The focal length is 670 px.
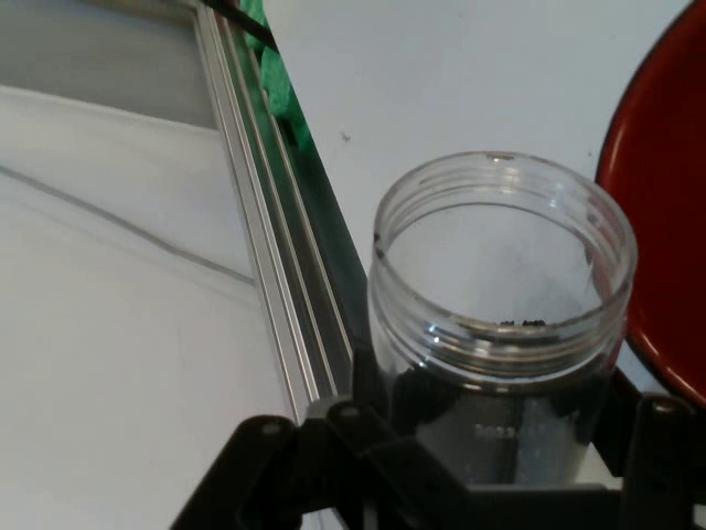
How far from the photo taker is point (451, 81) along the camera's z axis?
0.431 m

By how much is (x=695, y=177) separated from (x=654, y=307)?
5.5 centimetres

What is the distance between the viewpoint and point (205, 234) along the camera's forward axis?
73.4 centimetres

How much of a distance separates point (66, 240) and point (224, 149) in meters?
0.248

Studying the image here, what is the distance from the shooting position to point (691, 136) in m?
0.247

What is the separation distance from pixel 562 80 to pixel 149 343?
0.430 m

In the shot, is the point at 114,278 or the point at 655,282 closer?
the point at 655,282

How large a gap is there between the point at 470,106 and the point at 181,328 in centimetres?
36.4

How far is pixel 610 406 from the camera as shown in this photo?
161mm

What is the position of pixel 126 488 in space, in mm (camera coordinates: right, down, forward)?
(-174, 172, 519)

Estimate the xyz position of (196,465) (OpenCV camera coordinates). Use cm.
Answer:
(-12.9, 16.5, 55.4)

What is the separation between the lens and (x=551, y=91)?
357 millimetres

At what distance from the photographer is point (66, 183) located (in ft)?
2.292

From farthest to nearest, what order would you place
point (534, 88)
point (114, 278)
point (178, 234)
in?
point (178, 234) → point (114, 278) → point (534, 88)

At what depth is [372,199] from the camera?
50.1cm

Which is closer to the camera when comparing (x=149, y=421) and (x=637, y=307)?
(x=637, y=307)

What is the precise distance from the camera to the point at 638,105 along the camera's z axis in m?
0.241
